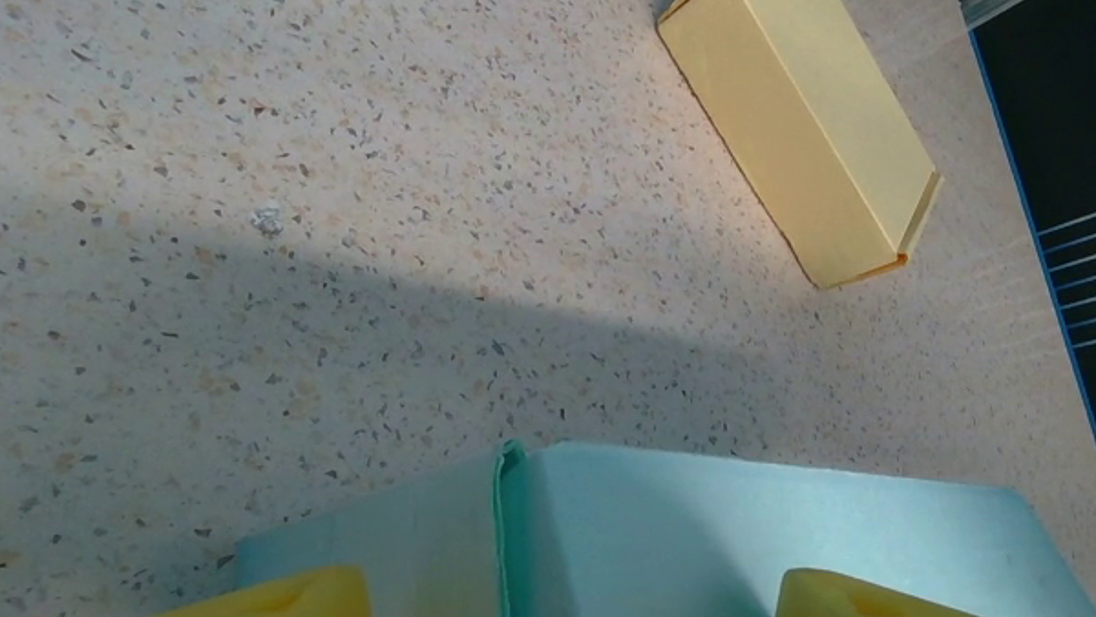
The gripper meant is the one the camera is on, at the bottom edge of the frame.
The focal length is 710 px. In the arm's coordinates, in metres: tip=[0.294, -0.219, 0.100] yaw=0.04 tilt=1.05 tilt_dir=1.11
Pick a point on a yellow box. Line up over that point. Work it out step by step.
Yellow box: pixel (769, 50)
Going straight down, the gripper lands at: (570, 606)
Error right in the picture ≈ 0.147 m
Error up in the picture ≈ 0.226 m
Picture right, in the arm's axes = (cos(yaw), sin(yaw)) = (cos(0.04), sin(0.04)) = (0.999, 0.040)
Picture up, in the arm's axes = (-sin(yaw), cos(yaw)) = (-0.040, 0.999)
Move = error right * picture right + error up * picture up = 0.147 * (0.999, 0.040) + 0.226 * (-0.040, 0.999) = (0.138, 0.232) m
Goal = tip + move = (0.294, -0.219) + (0.138, 0.232) = (0.432, 0.013) m
Distance to move = sqrt(0.138^2 + 0.232^2) = 0.270 m
Already lined up (within 0.02 m)? 0.270 >= 0.02, so no
